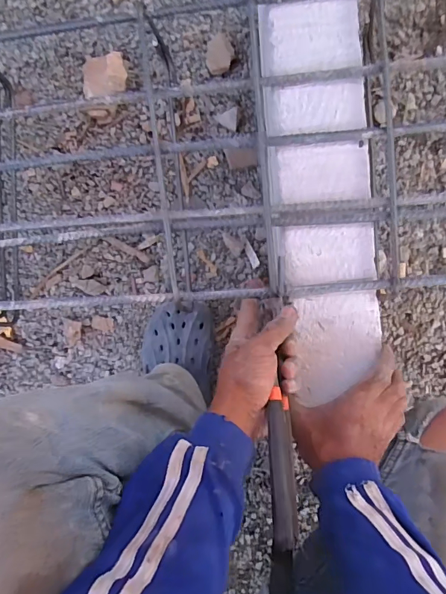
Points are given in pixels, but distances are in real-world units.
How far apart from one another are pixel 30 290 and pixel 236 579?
566 millimetres

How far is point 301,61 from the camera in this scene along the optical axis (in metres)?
0.47

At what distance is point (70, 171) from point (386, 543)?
66.7cm

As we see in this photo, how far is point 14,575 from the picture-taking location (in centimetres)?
23.3

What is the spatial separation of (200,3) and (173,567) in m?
0.77

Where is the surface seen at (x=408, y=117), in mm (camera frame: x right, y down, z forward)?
(283, -274, 654)

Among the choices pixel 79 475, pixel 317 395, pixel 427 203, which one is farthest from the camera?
pixel 427 203

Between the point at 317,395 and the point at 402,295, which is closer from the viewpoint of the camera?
the point at 317,395

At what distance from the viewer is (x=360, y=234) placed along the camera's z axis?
461 millimetres

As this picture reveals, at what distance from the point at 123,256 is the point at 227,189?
0.20 m

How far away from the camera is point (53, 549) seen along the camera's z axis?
25.4 cm

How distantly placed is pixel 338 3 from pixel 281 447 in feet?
1.53

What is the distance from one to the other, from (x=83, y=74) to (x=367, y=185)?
504 mm

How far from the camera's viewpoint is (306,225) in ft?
1.52

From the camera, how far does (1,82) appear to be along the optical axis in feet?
2.05

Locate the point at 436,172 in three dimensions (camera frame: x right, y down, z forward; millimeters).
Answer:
(326, -190, 654)

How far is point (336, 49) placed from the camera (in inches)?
18.39

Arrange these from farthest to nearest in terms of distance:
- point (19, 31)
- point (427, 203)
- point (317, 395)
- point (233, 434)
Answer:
point (19, 31)
point (427, 203)
point (317, 395)
point (233, 434)

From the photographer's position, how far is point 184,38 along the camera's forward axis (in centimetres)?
69.2

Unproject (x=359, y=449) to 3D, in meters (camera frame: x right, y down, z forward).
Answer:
(0.129, 0.144, 0.407)

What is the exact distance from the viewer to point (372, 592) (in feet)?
1.08

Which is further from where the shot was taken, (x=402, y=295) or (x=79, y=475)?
(x=402, y=295)

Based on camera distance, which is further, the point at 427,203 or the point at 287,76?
the point at 427,203
